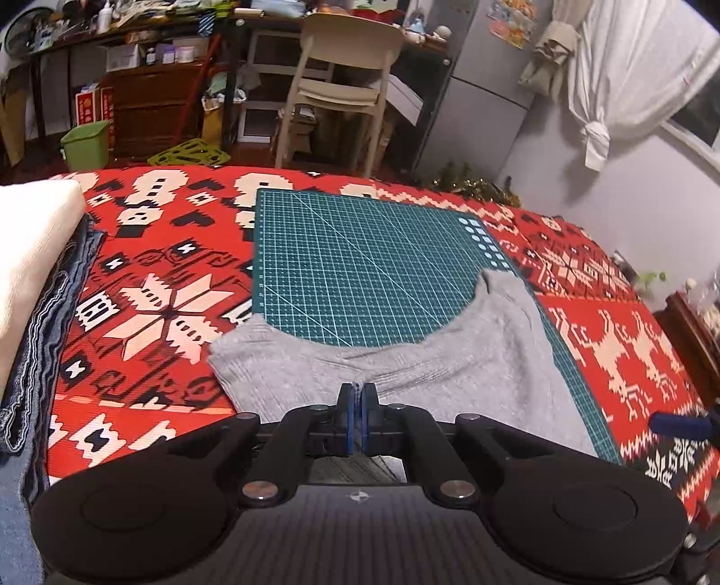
Looking through the camera, the spot at pixel (349, 471) is about 6.1 inches away.
Looking through the camera, the spot at pixel (527, 65) is about 45.1 inches away.
Looking through the camera, the spot at pixel (310, 131) is about 57.3 inches away.
Looking through the camera, the spot at pixel (167, 112) is about 46.0 inches away.
Looking through the camera, the spot at pixel (600, 309) is about 15.0 inches away.
Looking through the camera, the spot at pixel (382, 128) is about 58.9 inches away.
distance from the spot at pixel (382, 128) to the spot at pixel (167, 112) is roughly 42.1 inches
